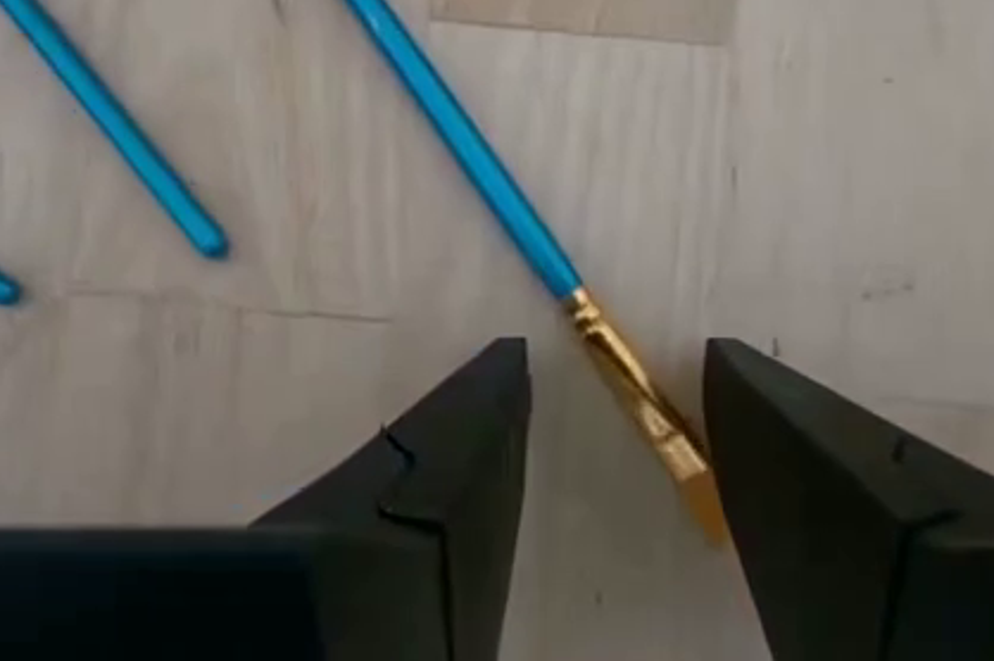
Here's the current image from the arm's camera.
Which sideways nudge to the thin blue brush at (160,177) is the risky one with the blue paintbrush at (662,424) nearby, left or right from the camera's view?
Right.

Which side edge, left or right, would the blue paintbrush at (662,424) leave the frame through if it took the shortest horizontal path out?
Right.

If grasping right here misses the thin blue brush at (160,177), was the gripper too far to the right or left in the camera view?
Right.

